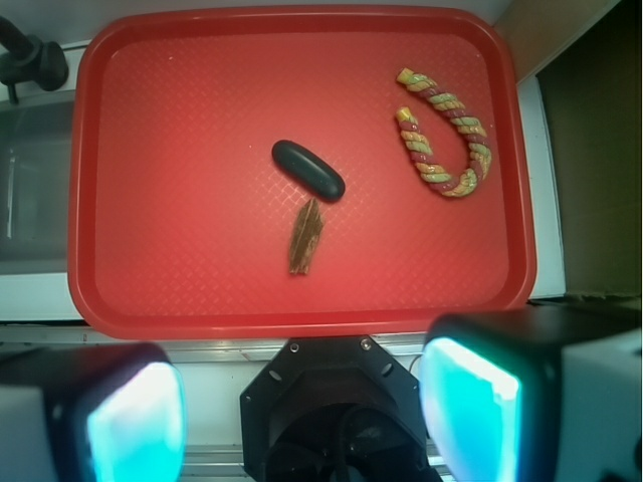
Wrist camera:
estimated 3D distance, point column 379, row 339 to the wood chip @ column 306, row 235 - 11.1 cm
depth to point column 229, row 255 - 29.1 cm
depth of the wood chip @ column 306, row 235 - 28.2 cm
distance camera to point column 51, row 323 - 28.7 cm
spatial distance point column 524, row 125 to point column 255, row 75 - 26.9 cm
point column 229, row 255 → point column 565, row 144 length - 33.4 cm
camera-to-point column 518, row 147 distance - 30.1 cm
